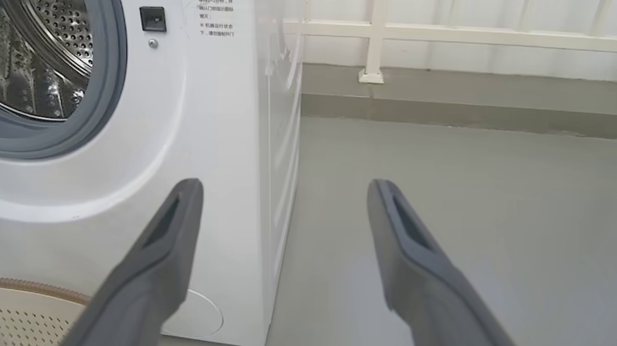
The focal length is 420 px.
Operator: How far back from pixel (202, 84) is pixel (589, 96) along the optical axis (centimetres)? Format: JSON
Robot: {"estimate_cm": 78.0}
Operator: distance from camera to pixel (600, 284) (centimetres)? Format: JSON
Robot: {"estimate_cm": 69.9}
Operator: What's the range from the camera to pixel (591, 24) (centimetres)? Format: JSON
Robot: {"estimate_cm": 105.2}
Operator: How far away from the viewer does pixel (480, 5) sit (centimetres)? Format: JSON
Robot: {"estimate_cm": 103.9}
